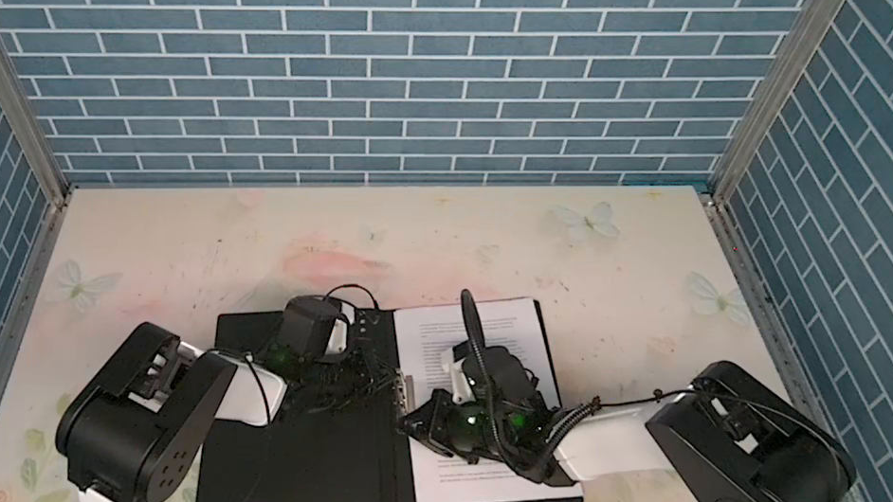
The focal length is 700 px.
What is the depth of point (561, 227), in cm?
119.8
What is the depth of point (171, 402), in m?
0.548
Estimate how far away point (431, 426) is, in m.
0.836
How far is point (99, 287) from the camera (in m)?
1.105
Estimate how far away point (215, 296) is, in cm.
109.2
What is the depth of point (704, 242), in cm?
119.4
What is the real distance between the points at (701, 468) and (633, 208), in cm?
79.7
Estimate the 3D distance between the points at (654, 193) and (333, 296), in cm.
65.7
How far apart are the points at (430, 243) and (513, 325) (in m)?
0.211
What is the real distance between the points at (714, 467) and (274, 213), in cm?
86.2
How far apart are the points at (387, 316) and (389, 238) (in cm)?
16.0
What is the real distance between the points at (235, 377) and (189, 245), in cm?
61.3
